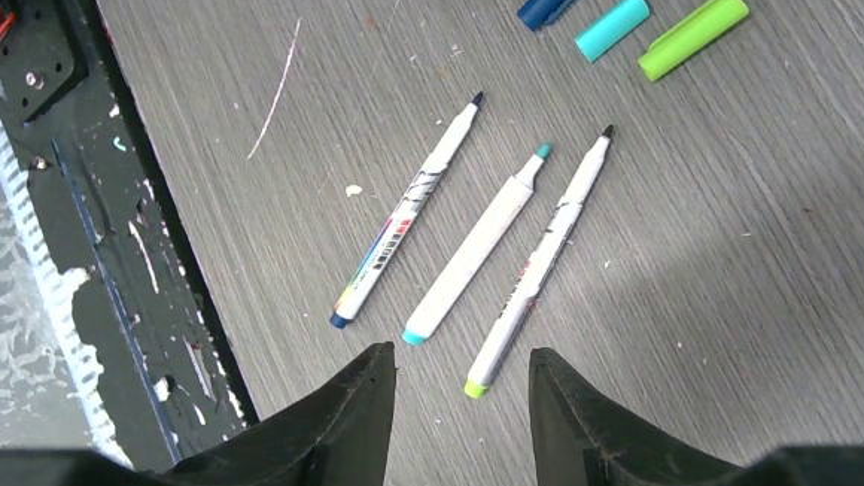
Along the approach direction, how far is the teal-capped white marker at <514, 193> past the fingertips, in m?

Close to 0.115 meters.

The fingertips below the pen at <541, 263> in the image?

Yes.

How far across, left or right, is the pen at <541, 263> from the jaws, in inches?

For the pen at <541, 263>: 1.3 inches right.

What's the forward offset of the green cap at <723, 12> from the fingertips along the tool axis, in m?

Around 0.139 meters forward.

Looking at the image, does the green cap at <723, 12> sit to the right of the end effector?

Yes.

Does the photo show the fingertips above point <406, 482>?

Yes.

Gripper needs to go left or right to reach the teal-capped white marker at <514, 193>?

The answer is right.

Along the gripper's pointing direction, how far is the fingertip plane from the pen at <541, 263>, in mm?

Approximately 90 millimeters.

